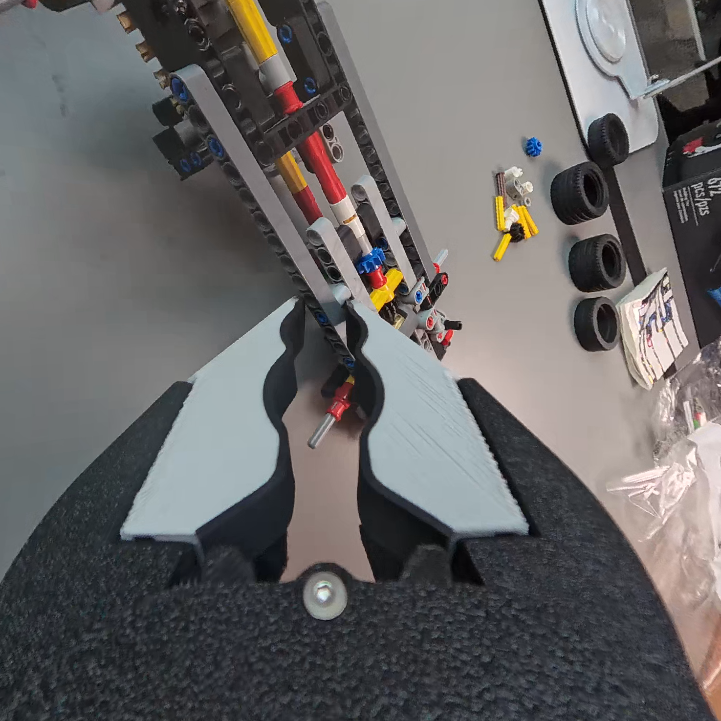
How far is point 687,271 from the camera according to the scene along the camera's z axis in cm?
44.7

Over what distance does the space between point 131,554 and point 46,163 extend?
5.82 inches

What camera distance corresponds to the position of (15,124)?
0.12 metres

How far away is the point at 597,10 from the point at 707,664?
583 millimetres

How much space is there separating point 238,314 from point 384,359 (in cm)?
9.2

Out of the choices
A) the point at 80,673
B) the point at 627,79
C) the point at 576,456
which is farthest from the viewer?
the point at 627,79

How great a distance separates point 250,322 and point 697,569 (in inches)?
17.54

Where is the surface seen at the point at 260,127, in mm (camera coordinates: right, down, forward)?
(-32, -74, 119)

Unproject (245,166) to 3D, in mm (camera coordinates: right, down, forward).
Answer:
(-35, -58, 112)

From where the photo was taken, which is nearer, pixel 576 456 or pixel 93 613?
pixel 93 613

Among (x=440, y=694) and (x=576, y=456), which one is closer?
(x=440, y=694)

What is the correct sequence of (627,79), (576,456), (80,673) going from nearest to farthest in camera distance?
1. (80,673)
2. (576,456)
3. (627,79)

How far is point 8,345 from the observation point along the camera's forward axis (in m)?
0.12

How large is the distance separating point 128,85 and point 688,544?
51.1 centimetres

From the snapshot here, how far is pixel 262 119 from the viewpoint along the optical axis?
120 mm

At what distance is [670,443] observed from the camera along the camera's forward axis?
367 mm

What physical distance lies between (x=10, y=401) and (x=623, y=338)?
0.42 meters

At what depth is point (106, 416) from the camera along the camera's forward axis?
0.14 m

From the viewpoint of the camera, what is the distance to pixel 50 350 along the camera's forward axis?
0.427 feet

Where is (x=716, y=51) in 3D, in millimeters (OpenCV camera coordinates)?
(2389, -2114, 2787)

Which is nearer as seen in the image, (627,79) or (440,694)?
(440,694)

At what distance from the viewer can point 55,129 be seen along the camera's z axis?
0.434ft

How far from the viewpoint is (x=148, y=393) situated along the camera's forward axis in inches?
5.83
